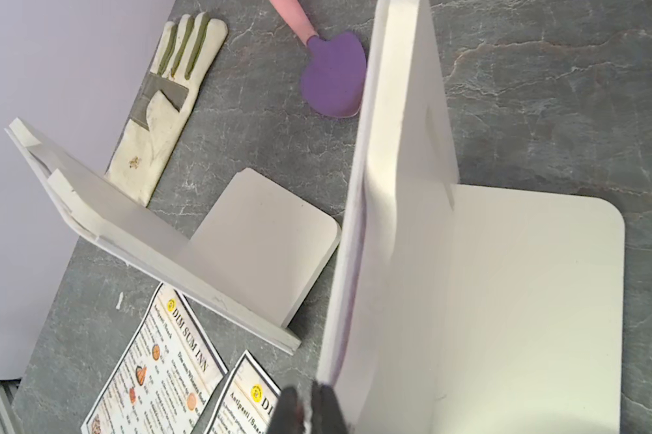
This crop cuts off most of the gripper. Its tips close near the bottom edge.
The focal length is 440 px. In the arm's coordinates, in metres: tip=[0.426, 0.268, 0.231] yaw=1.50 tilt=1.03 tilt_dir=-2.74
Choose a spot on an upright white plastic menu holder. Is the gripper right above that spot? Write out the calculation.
Upright white plastic menu holder: at (404, 126)
Going straight down, the gripper lands at: (530, 389)
Error right in the image ≈ 0.022 m (measured parallel to the ground, though from here the point appears left of the landing spot)
Error up in the image ≈ 0.068 m
Image right, in the arm's axes = (cos(yaw), sin(yaw)) = (cos(1.50), sin(1.50)) = (0.071, 0.997)
Image up, in the arm's axes = (-sin(yaw), cos(yaw)) = (-0.997, 0.071)
Move = error right × image right + error up × image up = 0.022 × (0.071, 0.997) + 0.068 × (-0.997, 0.071) = (-0.066, 0.027) m
Goal = tip + move = (0.426, 0.268) + (-0.066, 0.027) = (0.360, 0.295) m
Distance to move = √((-0.066)² + 0.027²) = 0.071 m
Lined up (within 0.02 m)? 0.071 ≥ 0.02, so no
